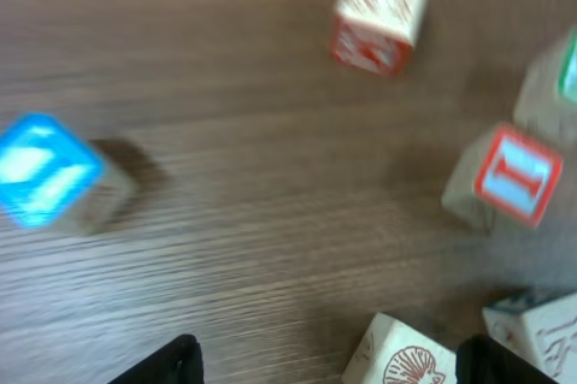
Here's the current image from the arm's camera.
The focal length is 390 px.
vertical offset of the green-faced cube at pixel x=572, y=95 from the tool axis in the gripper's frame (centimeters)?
4.7 up
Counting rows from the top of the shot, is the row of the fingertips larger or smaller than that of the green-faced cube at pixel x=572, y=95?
larger
